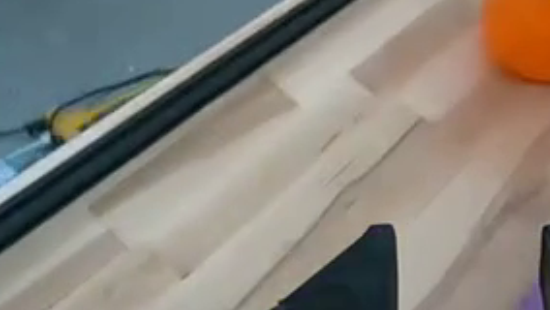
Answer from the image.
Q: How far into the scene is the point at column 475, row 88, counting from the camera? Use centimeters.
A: Approx. 54.6 cm.
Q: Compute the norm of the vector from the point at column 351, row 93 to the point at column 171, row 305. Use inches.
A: Approx. 8.7 in.
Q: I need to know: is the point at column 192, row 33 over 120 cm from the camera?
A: Yes.
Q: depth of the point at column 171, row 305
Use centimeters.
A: Approx. 44.6 cm.
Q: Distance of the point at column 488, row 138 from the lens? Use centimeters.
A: Approx. 52.0 cm.
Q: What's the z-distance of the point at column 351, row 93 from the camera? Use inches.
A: Approx. 21.2 in.
